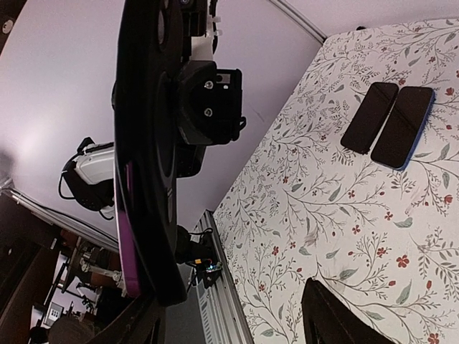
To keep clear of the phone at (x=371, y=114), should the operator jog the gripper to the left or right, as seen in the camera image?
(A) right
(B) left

B

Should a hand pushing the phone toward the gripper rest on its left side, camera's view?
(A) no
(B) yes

A

